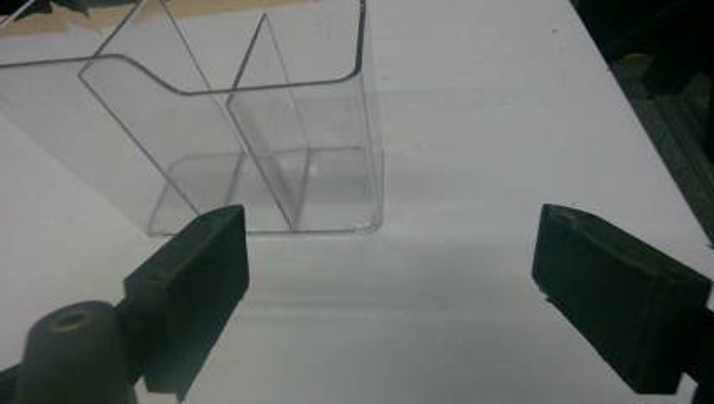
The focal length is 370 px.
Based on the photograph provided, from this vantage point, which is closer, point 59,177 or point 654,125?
point 59,177

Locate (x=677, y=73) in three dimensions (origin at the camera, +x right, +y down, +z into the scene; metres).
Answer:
(0.955, -0.381, 1.081)

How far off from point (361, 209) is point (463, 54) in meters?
0.15

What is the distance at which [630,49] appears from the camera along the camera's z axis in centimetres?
110.4

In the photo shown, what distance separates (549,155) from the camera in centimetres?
18.9

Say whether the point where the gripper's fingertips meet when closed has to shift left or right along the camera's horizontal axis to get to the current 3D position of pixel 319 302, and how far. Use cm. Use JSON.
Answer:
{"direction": "left", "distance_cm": 2.5}

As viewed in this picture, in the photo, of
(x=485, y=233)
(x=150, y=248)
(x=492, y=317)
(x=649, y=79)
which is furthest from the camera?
(x=649, y=79)

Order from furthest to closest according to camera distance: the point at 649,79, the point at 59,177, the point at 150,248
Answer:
the point at 649,79 → the point at 59,177 → the point at 150,248

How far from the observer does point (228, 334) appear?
0.16 m

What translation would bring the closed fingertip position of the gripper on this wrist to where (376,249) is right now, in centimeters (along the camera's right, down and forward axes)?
(0.1, 1.6, 5.9)

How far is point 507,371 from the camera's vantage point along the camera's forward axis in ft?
0.44

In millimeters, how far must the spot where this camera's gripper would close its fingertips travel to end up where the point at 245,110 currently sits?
60

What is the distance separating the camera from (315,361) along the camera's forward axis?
0.476 ft

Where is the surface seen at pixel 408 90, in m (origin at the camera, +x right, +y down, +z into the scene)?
(0.034, -0.072, 0.236)

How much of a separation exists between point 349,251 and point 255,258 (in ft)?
0.15

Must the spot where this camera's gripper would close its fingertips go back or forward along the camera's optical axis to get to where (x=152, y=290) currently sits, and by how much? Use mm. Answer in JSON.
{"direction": "back", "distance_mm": 51}

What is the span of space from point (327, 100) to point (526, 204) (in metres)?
0.11

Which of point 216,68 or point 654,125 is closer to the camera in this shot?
point 216,68

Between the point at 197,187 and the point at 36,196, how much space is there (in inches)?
5.77

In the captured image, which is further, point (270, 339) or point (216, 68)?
point (216, 68)

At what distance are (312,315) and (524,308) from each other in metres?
0.09

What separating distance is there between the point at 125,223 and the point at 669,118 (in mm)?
1384

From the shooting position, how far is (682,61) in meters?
1.05

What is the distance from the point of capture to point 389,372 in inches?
5.47

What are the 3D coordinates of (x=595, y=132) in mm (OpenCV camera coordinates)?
(128, -37, 195)

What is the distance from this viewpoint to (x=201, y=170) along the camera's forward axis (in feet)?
0.50

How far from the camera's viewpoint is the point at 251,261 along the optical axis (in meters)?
0.18
